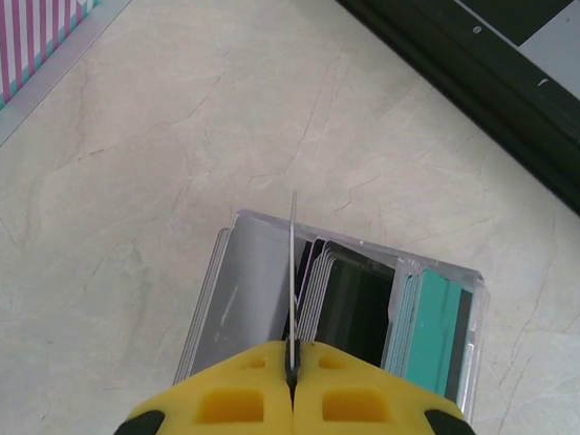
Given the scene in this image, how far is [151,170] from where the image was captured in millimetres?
240

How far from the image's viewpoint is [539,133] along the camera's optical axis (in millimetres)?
197

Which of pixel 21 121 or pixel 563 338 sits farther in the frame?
pixel 21 121

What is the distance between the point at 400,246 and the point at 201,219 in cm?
10.8

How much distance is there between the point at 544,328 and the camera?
0.20 metres

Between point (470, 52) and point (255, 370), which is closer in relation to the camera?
point (255, 370)

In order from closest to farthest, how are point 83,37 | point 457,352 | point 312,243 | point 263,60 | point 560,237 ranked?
point 312,243 < point 457,352 < point 560,237 < point 263,60 < point 83,37

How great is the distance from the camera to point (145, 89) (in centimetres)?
25.4

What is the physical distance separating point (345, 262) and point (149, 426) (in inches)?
4.32

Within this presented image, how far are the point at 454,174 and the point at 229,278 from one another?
0.14m

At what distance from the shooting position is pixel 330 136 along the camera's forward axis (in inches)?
9.22

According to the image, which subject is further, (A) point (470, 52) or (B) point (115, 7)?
(B) point (115, 7)

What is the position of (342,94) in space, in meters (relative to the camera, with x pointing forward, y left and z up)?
(0.240, -0.031, 0.072)

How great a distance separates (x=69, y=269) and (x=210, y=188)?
9.1 cm

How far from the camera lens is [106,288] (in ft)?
0.74

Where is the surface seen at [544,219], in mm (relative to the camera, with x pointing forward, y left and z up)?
(210, -131, -1)

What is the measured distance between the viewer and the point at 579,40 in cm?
18.9

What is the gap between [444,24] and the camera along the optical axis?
7.90 inches

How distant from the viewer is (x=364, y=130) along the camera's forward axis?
233 mm

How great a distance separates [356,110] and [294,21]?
0.07m

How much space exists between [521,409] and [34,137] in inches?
12.11

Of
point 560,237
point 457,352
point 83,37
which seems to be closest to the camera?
point 457,352

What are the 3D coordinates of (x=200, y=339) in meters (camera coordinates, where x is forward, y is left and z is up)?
(0.143, 0.031, -0.042)
